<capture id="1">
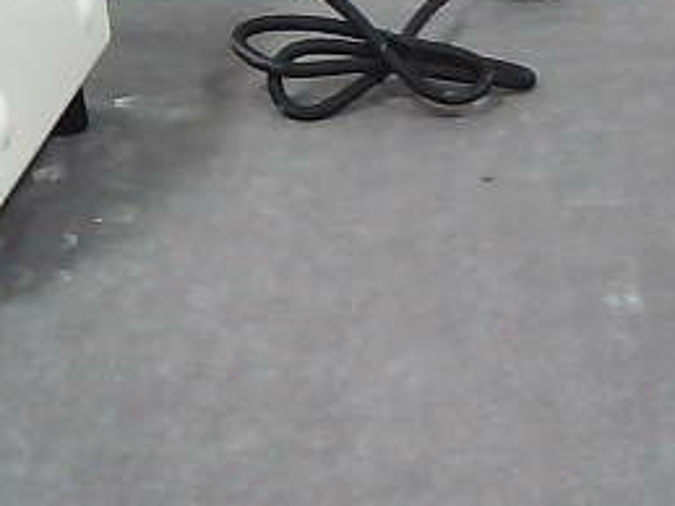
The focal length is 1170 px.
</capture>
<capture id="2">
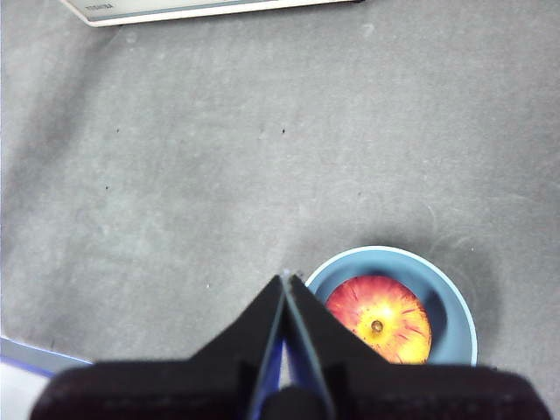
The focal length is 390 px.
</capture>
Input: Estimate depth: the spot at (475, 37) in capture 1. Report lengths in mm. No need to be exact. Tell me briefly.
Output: Close to 652 mm.
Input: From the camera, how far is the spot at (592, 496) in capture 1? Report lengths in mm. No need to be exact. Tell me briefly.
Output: It's 315 mm away.
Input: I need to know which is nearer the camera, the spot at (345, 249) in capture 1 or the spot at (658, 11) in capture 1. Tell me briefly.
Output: The spot at (345, 249) in capture 1.
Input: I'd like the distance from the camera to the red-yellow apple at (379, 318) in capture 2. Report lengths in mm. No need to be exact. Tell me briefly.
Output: About 259 mm from the camera.
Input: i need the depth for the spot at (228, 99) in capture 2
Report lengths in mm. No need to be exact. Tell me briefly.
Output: 432 mm.
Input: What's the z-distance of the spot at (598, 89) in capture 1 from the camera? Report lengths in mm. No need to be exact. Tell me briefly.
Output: That's 581 mm.
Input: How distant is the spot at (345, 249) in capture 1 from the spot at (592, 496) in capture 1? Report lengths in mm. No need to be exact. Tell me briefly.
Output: That's roughly 163 mm.
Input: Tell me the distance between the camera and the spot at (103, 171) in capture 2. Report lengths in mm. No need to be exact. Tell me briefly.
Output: 466 mm.
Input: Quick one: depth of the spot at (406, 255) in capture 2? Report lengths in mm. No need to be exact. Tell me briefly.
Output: Somewhere near 274 mm.
